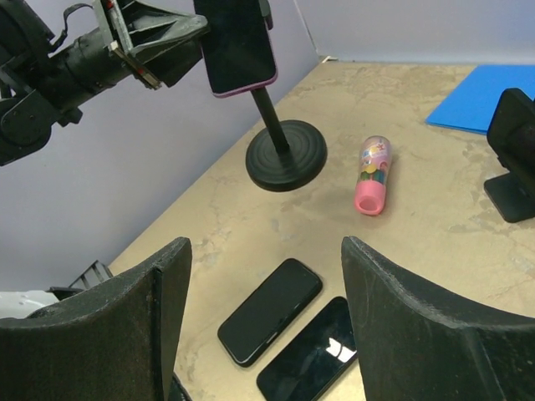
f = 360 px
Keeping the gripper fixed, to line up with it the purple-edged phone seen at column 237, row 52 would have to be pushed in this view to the right.
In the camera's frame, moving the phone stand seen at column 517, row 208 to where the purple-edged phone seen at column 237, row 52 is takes 32 centimeters left, 15 centimeters up and 7 centimeters back.
